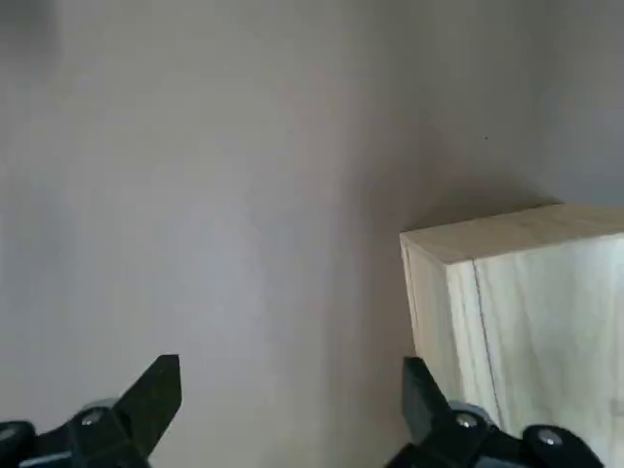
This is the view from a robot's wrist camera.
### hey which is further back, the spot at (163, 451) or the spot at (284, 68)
spot at (163, 451)

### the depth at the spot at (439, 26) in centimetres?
53.0

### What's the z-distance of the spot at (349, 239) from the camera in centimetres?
57.7

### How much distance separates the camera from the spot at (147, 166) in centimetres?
56.0

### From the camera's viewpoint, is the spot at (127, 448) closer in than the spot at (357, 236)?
Yes.

